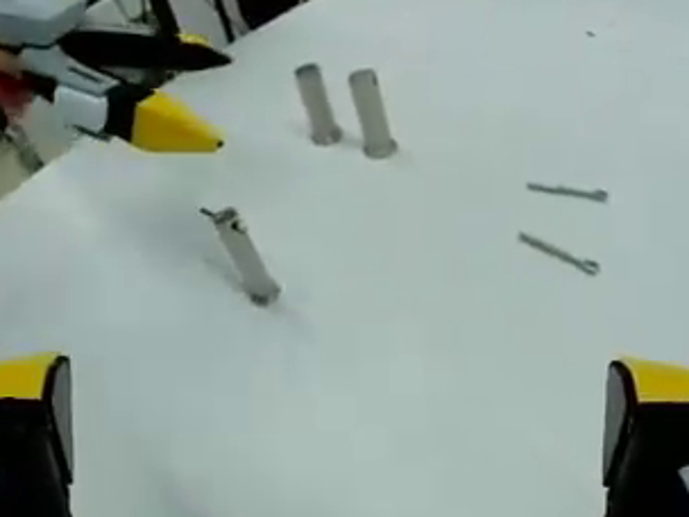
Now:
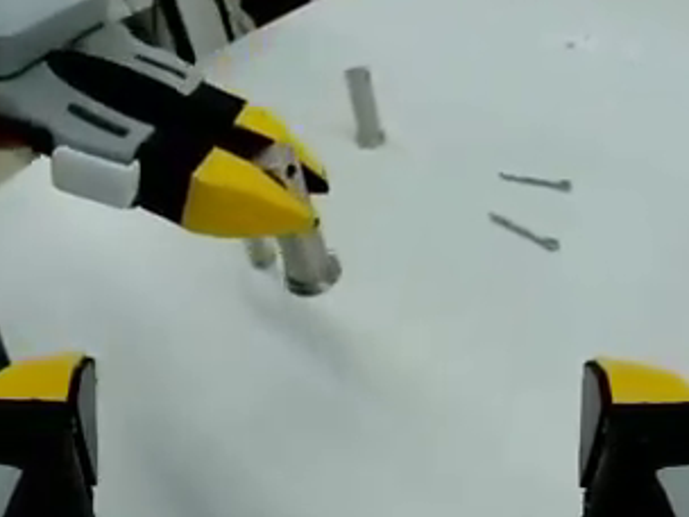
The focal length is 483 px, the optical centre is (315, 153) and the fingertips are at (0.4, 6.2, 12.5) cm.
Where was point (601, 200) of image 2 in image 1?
[633, 203]
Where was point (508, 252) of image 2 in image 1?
[541, 271]
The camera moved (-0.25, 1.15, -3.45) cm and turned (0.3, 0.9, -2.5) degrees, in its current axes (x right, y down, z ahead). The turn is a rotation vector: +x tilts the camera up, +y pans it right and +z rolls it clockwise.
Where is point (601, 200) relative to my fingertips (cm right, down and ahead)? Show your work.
In image 1: (633, 203)
Lens distortion: too large to triangulate
Depth ≈ 27.7 cm
Right of the camera ≈ 18.9 cm
Down from the camera ≈ 3.1 cm
Offset = (right, down, depth) - fingertips = (18.9, 3.1, 27.7) - (0.4, 6.2, 12.5) = (18.5, -3.1, 15.2) cm
Between the fingers? no
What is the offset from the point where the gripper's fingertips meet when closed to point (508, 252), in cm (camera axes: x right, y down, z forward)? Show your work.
In image 1: (541, 271)
Lens distortion: too large to triangulate
Depth ≈ 26.6 cm
Right of the camera ≈ 11.4 cm
Down from the camera ≈ 5.8 cm
Offset = (right, down, depth) - fingertips = (11.4, 5.8, 26.6) - (0.4, 6.2, 12.5) = (11.0, -0.4, 14.1) cm
Between the fingers? no
